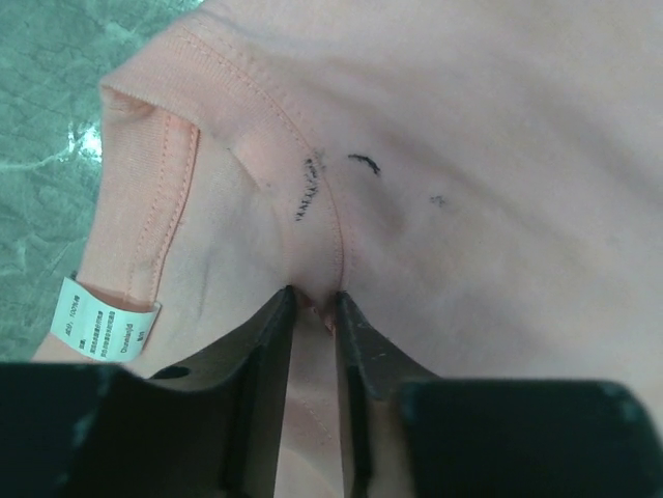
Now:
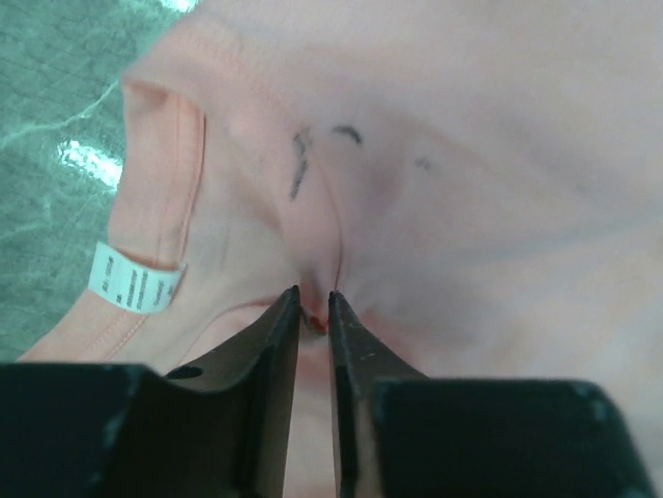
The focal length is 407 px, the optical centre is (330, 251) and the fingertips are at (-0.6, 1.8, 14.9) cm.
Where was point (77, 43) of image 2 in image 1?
[56, 75]
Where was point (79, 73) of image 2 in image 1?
[58, 109]
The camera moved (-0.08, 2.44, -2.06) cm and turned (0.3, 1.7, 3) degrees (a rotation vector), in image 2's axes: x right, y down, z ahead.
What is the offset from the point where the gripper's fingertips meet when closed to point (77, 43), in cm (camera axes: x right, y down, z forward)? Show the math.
In image 1: (56, 75)
Lens distortion: small
Corrected for the turn = (56, 75) rotated by (-0.3, -1.7, -3) degrees = (30, 89)
Shift in x = 30 - 77 = -47 px
Pixels from centre = 30 - 330 = -300 px
Depth = (focal length · move right - pixels from centre · move ahead) / shift = (407 · (-0.08) - (-300) · (-2.06)) / (-47) = (-32.56 - 618) / (-47) = -650.56 / (-47) = 13.8 cm
Right of the camera ≈ -8.7 cm
Down from the camera ≈ -7.1 cm
Offset = (right, down, depth) - fingertips = (-8.7, -7.1, 13.8) - (-0.6, 1.8, 14.9) = (-8.1, -8.9, -1.1) cm
Between the fingers? no
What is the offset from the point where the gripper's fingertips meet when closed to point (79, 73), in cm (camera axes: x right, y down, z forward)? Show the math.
In image 1: (58, 109)
Lens distortion: small
Corrected for the turn = (58, 109) rotated by (-0.3, -1.7, -3) degrees = (33, 123)
Shift in y = 123 - 73 = 50 px
Pixels from centre = 123 - 251 = -128 px
Depth = (focal length · move down - pixels from centre · move ahead) / shift = (407 · 2.44 - (-128) · (-2.06)) / 50 = (993.08 - 263.68) / 50 = 729.4 / 50 = 14.6 cm
Right of the camera = (x - centre x) · depth / focal length = (79 - 330) · 14.6 / 407 = -9.0 cm
Down from the camera = (y - centre y) · depth / focal length = (73 - 251) · 14.6 / 407 = -6.4 cm
Offset = (right, down, depth) - fingertips = (-9.0, -6.4, 14.6) - (-0.6, 1.8, 14.9) = (-8.4, -8.2, -0.3) cm
Between the fingers? no
